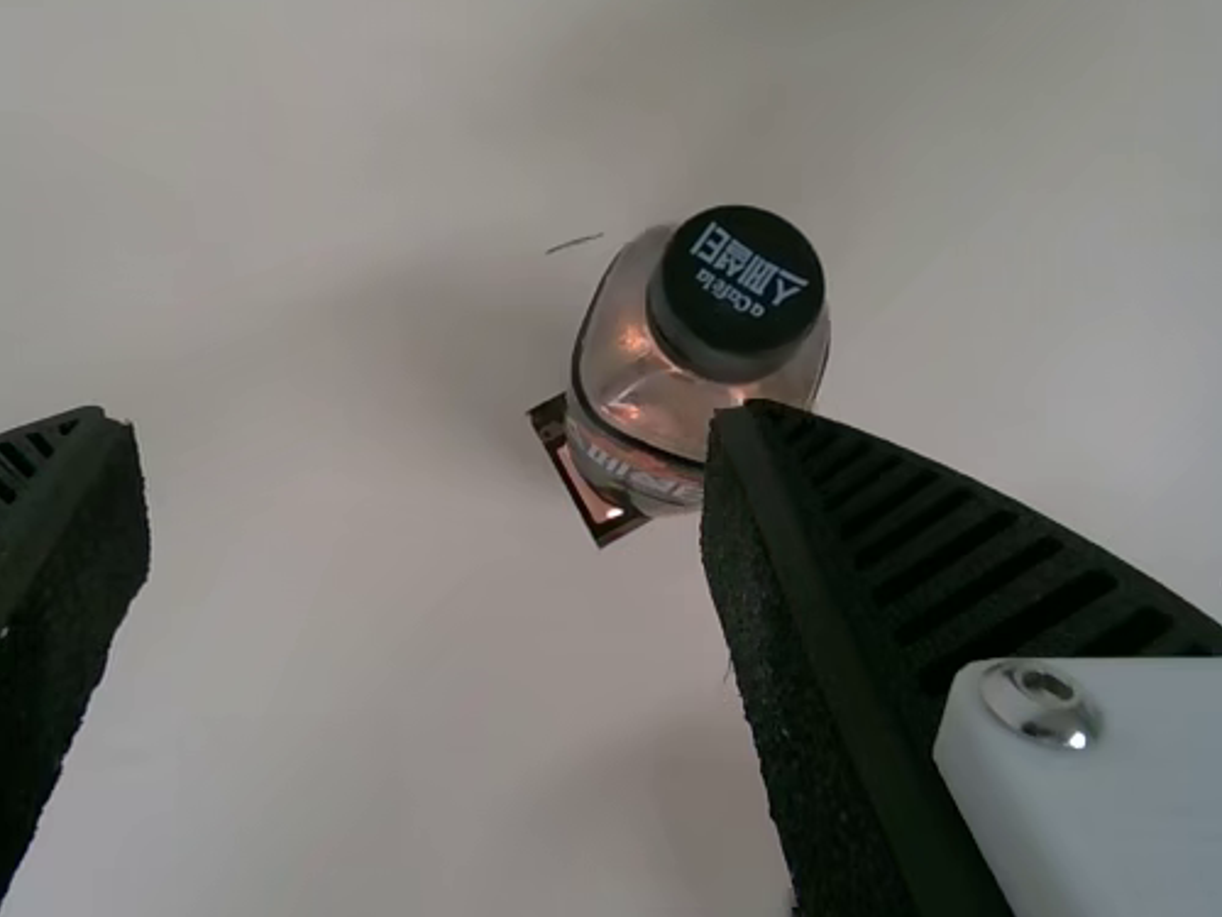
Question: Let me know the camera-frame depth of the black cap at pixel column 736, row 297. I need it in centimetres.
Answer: 22.3 cm.

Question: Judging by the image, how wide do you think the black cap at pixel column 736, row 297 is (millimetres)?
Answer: 37 mm.

